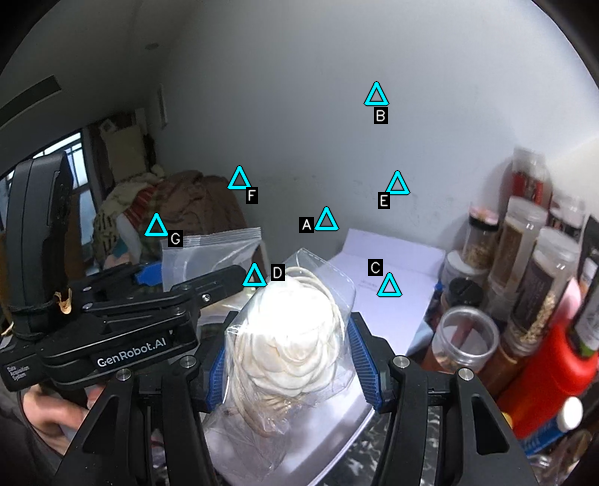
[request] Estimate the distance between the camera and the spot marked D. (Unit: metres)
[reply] 0.864
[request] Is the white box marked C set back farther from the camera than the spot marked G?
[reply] Nope
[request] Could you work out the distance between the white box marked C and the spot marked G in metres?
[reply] 0.680
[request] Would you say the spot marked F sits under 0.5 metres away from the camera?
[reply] Nope
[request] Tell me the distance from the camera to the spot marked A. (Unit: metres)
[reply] 0.603
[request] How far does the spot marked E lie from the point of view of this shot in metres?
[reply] 0.409
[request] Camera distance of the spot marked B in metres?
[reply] 0.346
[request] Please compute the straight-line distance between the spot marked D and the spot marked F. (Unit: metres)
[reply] 0.387
